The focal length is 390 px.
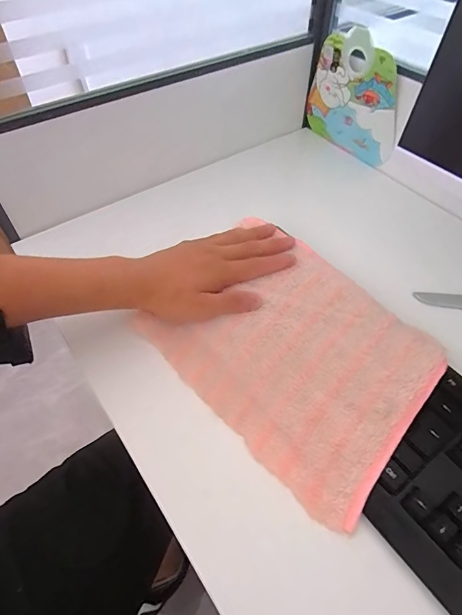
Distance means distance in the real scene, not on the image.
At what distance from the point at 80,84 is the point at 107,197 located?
14.0 centimetres

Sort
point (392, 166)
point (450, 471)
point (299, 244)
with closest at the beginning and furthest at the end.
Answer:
1. point (450, 471)
2. point (299, 244)
3. point (392, 166)

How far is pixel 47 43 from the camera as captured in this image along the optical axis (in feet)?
1.277

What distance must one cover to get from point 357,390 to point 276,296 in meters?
0.120

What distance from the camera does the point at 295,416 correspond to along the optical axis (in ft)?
1.082

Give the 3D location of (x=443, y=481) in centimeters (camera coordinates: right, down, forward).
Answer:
(16.0, 13.1, 29.4)

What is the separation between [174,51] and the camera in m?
0.479

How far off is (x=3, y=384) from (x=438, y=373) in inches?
48.54

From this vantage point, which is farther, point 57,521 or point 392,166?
point 392,166

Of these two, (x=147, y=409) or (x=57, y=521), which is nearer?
(x=147, y=409)

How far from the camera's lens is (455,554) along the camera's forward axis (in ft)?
0.869

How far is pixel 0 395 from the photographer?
1.172m

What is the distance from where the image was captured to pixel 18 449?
1.091 metres

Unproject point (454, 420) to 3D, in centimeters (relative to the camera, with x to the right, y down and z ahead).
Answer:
(18.2, 9.2, 31.8)

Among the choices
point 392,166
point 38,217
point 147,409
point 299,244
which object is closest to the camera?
point 147,409

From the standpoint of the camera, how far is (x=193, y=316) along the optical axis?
15.06 inches

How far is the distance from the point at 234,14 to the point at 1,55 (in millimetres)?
281

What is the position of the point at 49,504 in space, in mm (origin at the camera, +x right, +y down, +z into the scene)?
(-218, 236, 467)

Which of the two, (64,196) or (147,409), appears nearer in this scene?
(147,409)

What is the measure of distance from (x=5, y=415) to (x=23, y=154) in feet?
3.125

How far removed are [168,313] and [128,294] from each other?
0.043 meters

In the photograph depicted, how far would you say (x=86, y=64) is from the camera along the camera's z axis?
42.1 centimetres

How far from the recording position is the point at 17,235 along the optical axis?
1.592ft
